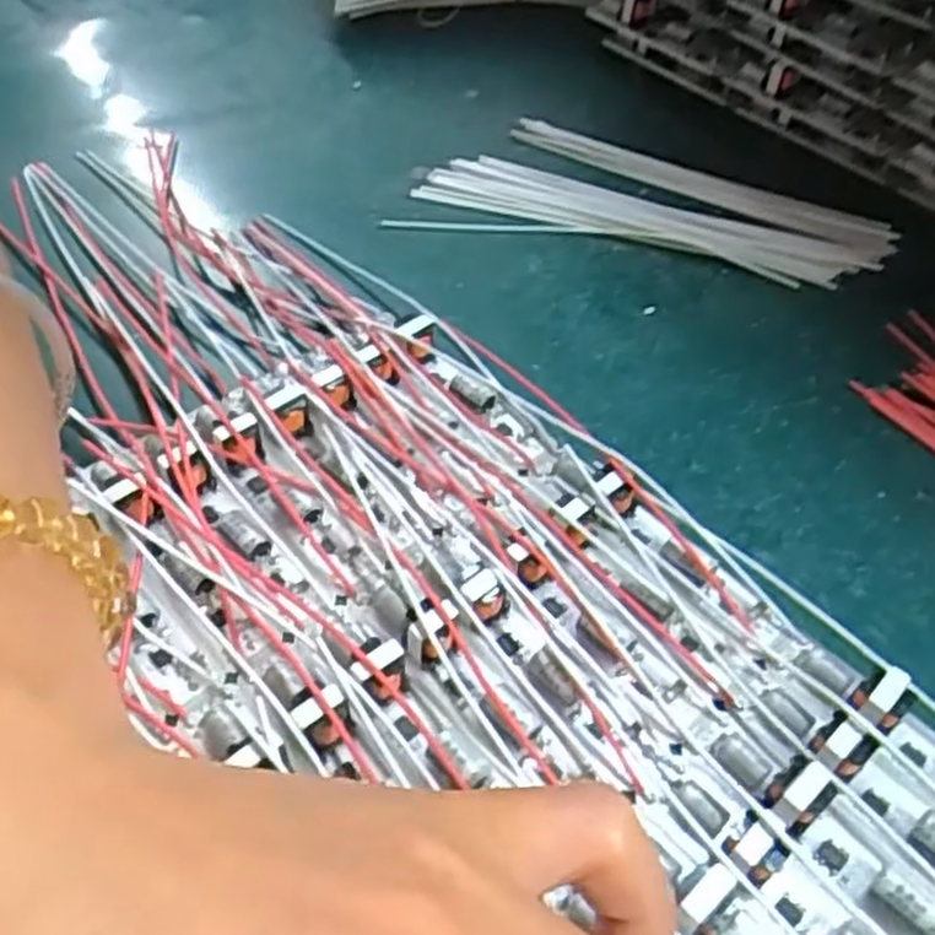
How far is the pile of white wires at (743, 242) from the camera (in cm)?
31.3
